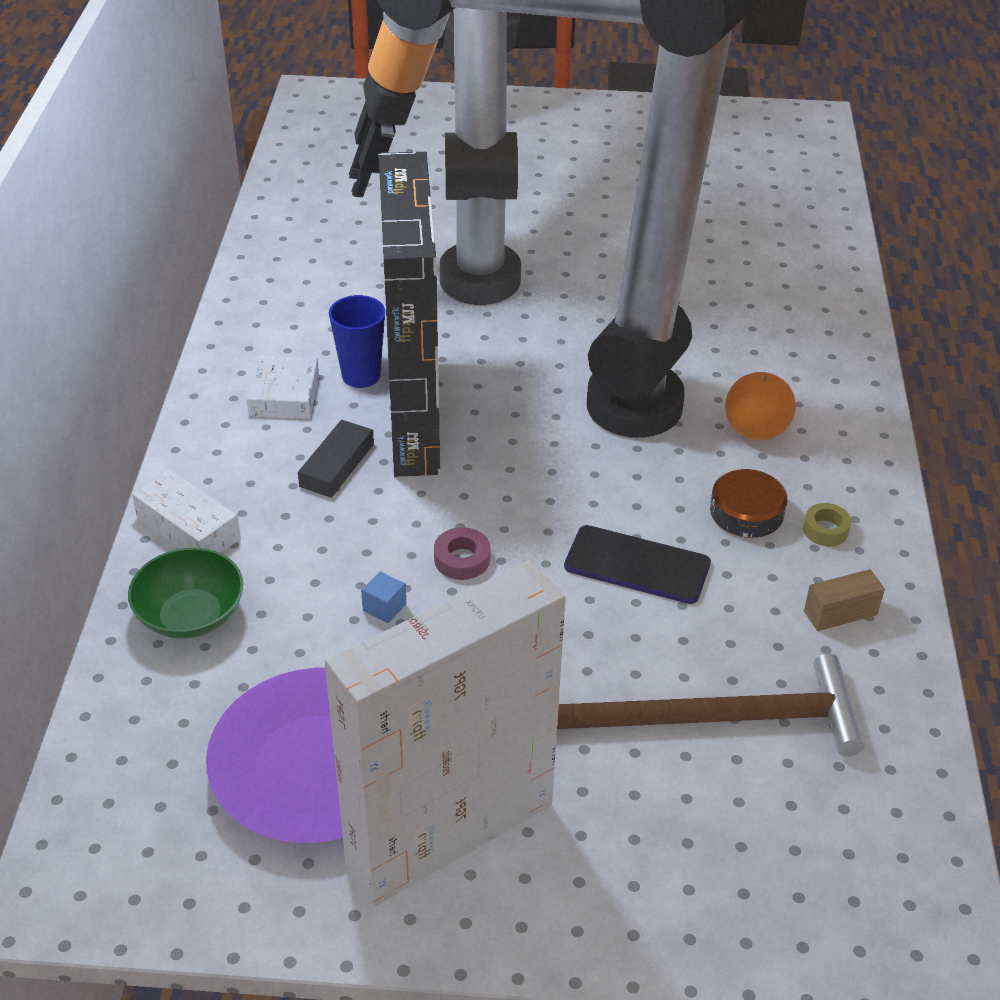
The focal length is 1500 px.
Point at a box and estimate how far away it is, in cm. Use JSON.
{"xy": [185, 514], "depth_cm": 166.1}
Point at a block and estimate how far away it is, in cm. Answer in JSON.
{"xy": [843, 600], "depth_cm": 158.0}
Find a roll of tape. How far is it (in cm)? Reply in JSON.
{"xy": [465, 564], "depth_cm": 163.9}
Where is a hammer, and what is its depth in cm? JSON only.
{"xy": [734, 709], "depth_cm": 149.6}
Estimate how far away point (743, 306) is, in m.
2.02
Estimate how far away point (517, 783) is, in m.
1.37
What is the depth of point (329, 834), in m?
1.39
